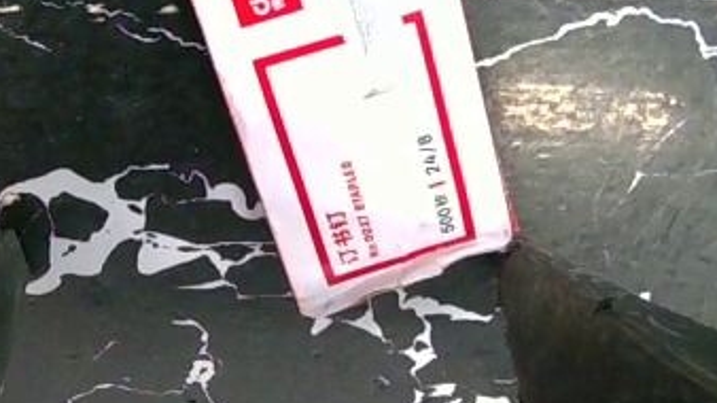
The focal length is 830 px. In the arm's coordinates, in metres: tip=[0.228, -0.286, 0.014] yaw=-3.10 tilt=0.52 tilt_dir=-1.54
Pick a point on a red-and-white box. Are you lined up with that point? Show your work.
Red-and-white box: pixel (327, 3)
Spot straight below the gripper: (255, 248)
Error right in the image ≈ 0.010 m
Error up in the image ≈ 0.048 m
Image right, in the arm's axes = (cos(yaw), sin(yaw)) = (cos(-3.10), sin(-3.10)) = (-0.999, -0.042)
Image up, in the arm's axes = (-sin(yaw), cos(yaw)) = (0.042, -0.999)
Move = error right * image right + error up * image up = 0.010 * (-0.999, -0.042) + 0.048 * (0.042, -0.999) = (-0.008, -0.048) m
Goal = tip + move = (0.228, -0.286) + (-0.008, -0.048) = (0.220, -0.334) m
Distance to move = sqrt((-0.008)^2 + (-0.048)^2) = 0.049 m
Lined up (within 0.02 m)? 0.049 >= 0.02, so no
